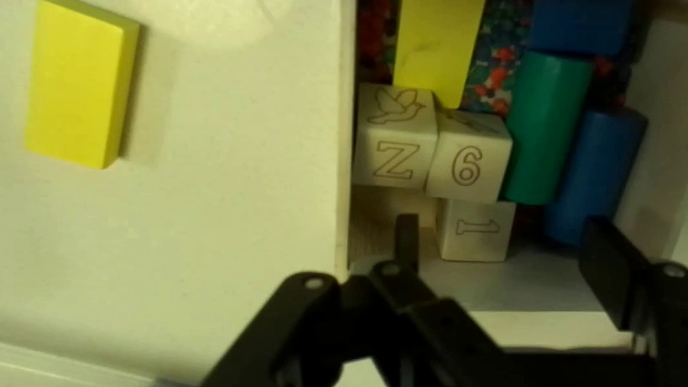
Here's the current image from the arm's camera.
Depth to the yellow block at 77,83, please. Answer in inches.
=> Estimated at 7.1 inches.
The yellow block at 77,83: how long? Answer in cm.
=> It measures roughly 6.1 centimetres.
